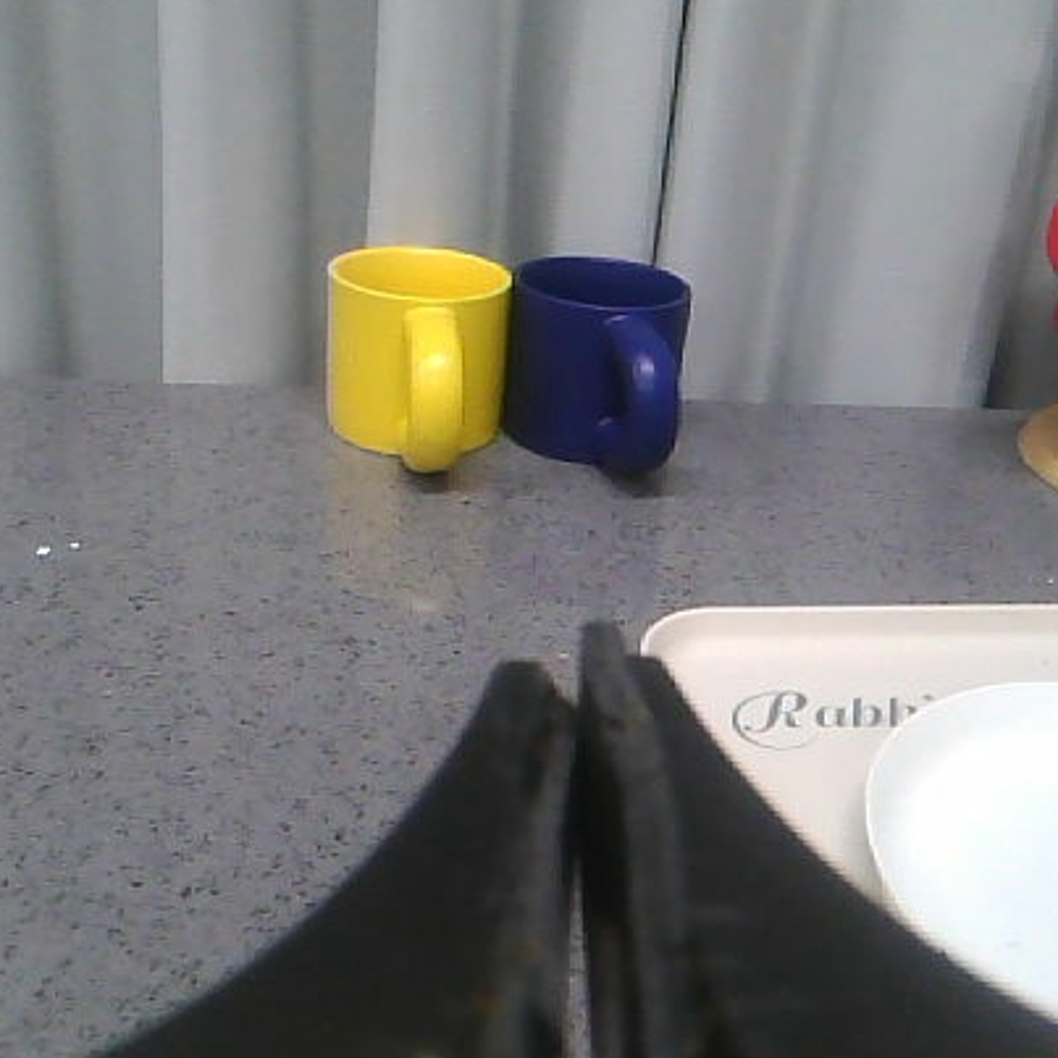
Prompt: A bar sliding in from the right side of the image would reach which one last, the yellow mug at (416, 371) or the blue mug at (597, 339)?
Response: the yellow mug

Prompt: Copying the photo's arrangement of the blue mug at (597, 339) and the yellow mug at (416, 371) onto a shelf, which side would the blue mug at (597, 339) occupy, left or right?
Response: right

